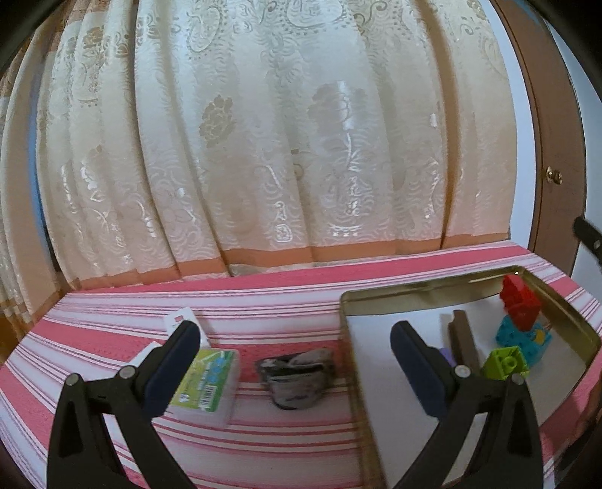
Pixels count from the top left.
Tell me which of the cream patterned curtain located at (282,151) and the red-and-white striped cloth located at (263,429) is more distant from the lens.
The cream patterned curtain
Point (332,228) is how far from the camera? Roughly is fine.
38 centimeters
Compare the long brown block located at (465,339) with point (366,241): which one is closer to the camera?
The long brown block located at (465,339)
